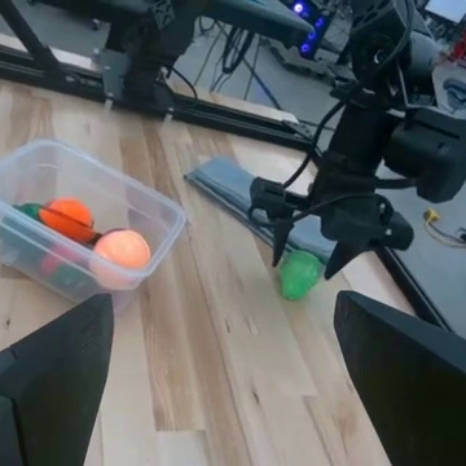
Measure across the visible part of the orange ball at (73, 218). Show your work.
Real size ≈ 4.7 cm
Edge pixels: (45, 205), (93, 228)
Size in the image = sqrt((93 - 45)^2 + (228 - 205)^2) = 53 px
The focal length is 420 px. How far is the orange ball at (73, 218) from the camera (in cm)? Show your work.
Depth = focal length * real size / size in the image = 420 * 4.7 / 53 = 37.2 cm
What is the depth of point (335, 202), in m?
0.431
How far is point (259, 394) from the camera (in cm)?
39.6
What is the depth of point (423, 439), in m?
0.074
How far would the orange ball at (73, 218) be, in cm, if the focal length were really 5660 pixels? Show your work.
Depth = focal length * real size / size in the image = 5660 * 4.7 / 53 = 501.9 cm
